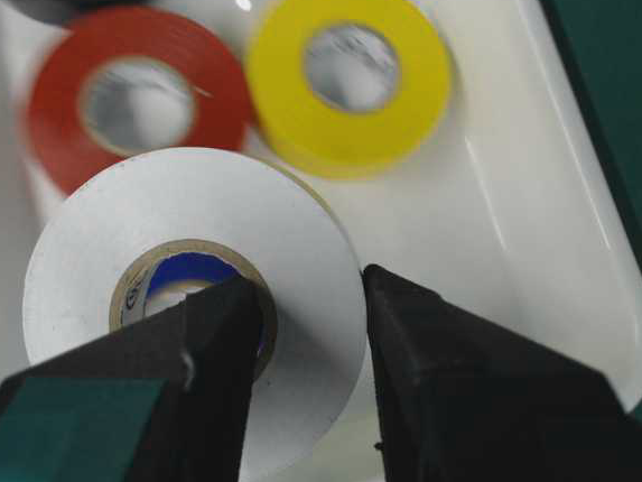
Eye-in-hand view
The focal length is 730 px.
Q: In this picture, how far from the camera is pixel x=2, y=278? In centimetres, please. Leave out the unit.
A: 24.0
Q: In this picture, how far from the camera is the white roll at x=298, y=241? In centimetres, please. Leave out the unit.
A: 14.2
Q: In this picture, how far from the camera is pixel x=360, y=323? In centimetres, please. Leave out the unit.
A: 14.4
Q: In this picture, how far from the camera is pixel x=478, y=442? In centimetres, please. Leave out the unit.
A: 7.8
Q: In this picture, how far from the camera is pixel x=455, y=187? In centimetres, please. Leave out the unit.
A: 28.6
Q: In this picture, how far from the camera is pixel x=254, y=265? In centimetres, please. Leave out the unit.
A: 14.3
